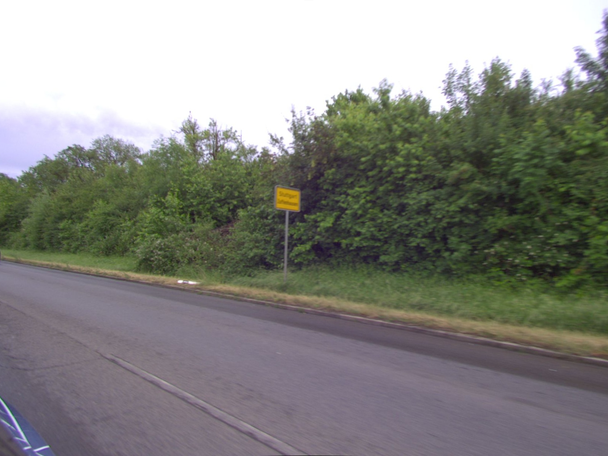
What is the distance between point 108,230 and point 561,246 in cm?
2649

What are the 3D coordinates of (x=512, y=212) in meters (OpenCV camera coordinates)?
(5.15, -0.37, 9.28)

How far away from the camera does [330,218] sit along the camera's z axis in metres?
12.4

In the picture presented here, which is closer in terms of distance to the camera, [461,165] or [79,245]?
[461,165]

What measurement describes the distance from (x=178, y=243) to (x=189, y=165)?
6.89 metres

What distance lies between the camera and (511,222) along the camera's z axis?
31.2 ft

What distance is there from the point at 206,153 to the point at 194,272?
16203mm

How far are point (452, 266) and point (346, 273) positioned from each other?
313cm

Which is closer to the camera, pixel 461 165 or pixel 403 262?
pixel 461 165

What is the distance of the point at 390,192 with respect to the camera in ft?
38.9

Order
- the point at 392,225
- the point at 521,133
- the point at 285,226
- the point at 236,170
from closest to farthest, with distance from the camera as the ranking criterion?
the point at 521,133
the point at 392,225
the point at 285,226
the point at 236,170

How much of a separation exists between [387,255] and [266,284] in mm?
4299

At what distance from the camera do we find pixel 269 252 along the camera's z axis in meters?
13.5

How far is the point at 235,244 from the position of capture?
1532cm

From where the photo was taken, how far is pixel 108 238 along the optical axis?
2593cm

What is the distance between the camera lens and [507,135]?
31.1ft

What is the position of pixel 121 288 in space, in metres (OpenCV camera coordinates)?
(-5.48, 1.77, 11.48)

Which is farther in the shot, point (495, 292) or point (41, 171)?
point (41, 171)

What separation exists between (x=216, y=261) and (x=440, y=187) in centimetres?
885

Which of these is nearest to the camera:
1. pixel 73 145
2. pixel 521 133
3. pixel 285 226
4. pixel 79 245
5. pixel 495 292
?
pixel 495 292

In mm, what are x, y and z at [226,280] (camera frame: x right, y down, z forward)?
(-2779, 1838, 13643)

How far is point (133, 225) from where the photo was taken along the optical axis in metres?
25.5

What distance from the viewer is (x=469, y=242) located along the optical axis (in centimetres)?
975
